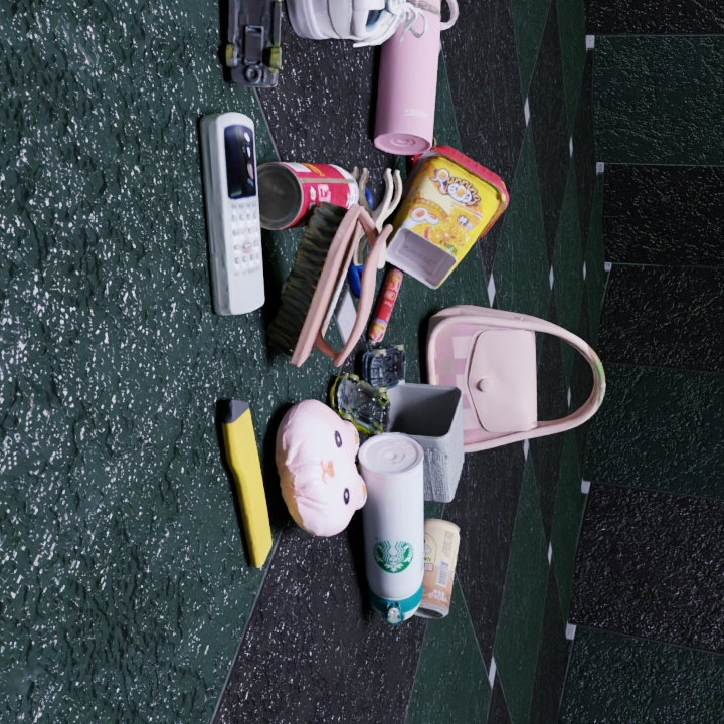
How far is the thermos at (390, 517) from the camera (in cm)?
98.2
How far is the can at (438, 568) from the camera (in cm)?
118.3
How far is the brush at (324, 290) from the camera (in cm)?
76.1
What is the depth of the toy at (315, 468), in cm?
84.0
